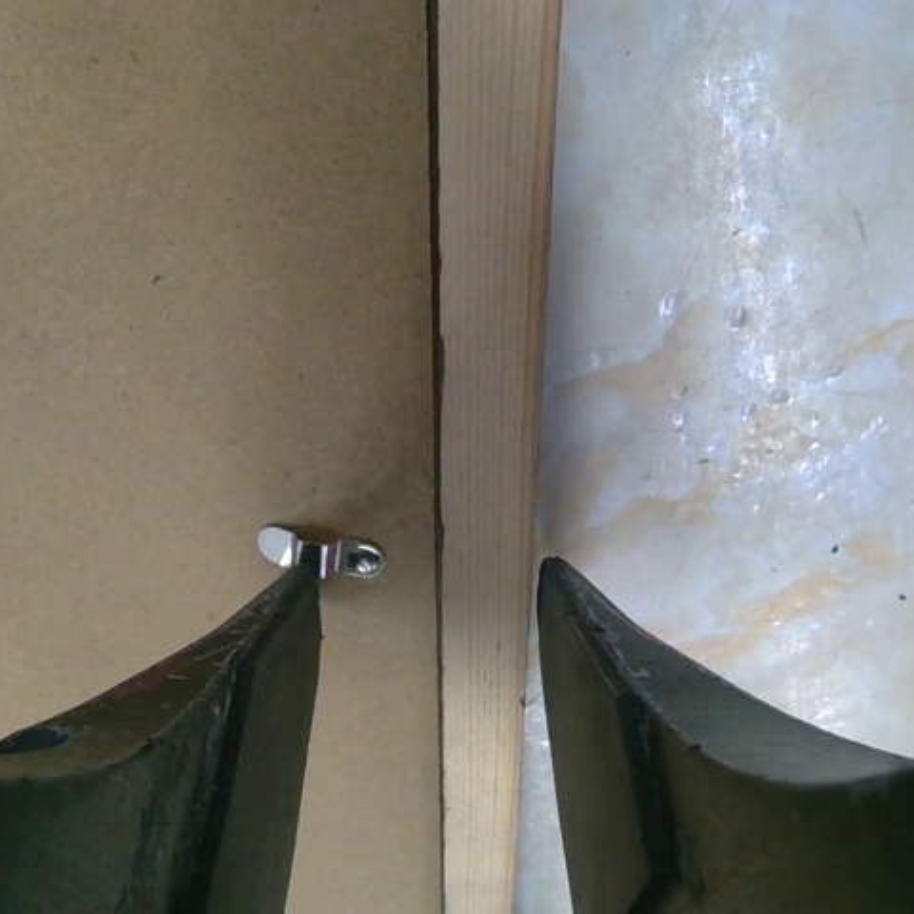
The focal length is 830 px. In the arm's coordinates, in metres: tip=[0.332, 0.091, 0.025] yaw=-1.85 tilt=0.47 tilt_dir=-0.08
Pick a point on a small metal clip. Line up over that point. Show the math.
Small metal clip: at (334, 553)
Where the gripper would land: (431, 558)
Error right in the image ≈ -0.018 m
Error up in the image ≈ 0.001 m
Image right, in the arm's axes = (cos(yaw), sin(yaw)) = (cos(-1.85), sin(-1.85)) = (-0.276, -0.961)
Image up, in the arm's axes = (-sin(yaw), cos(yaw)) = (0.961, -0.276)
Move = error right × image right + error up × image up = -0.018 × (-0.276, -0.961) + 0.001 × (0.961, -0.276) = (0.006, 0.017) m
Target = tip + move = (0.332, 0.091) + (0.006, 0.017) = (0.338, 0.108) m
Distance to move = √(0.006² + 0.017²) = 0.018 m
Lined up before the move (within 0.02 m)? 0.018 < 0.02, so yes
